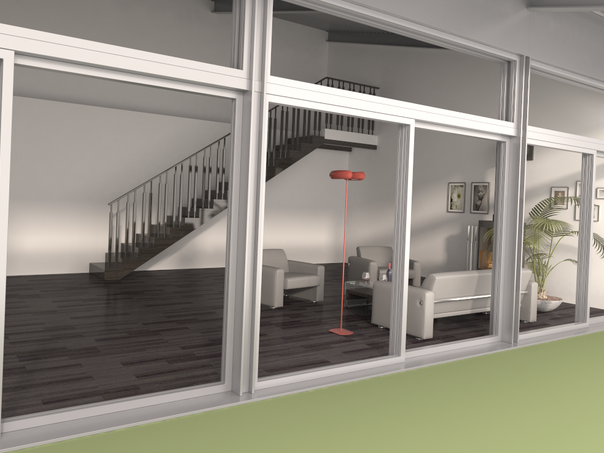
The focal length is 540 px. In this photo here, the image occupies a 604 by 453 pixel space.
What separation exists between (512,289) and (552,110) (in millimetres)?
4420

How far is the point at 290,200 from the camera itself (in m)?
12.3

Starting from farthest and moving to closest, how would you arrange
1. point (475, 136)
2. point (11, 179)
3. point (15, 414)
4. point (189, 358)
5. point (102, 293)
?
point (11, 179)
point (102, 293)
point (475, 136)
point (189, 358)
point (15, 414)

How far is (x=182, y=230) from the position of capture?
977 cm

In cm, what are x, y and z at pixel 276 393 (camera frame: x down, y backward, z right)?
(122, -405, -19)

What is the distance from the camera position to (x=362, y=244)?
41.7ft

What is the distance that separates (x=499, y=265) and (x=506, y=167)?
3.45ft

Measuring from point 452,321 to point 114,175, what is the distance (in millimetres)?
6524

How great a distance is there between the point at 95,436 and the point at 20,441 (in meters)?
0.40

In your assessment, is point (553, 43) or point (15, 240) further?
point (15, 240)

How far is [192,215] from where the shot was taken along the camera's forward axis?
10.2 metres

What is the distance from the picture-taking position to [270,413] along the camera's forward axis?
3.72m

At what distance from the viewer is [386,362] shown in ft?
15.9

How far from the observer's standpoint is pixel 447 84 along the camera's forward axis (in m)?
10.7

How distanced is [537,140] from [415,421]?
373 centimetres

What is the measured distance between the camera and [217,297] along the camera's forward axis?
7.94m

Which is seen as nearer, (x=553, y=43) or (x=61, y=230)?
(x=553, y=43)

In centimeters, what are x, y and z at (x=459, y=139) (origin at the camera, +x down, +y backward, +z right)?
(-168, -1042, 304)

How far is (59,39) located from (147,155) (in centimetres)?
733

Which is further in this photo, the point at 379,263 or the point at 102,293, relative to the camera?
the point at 379,263

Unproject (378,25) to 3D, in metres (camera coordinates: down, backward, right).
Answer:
(-1.78, -4.75, 0.68)

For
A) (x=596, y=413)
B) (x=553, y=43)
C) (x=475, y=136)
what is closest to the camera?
(x=596, y=413)

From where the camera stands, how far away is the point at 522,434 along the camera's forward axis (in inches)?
140
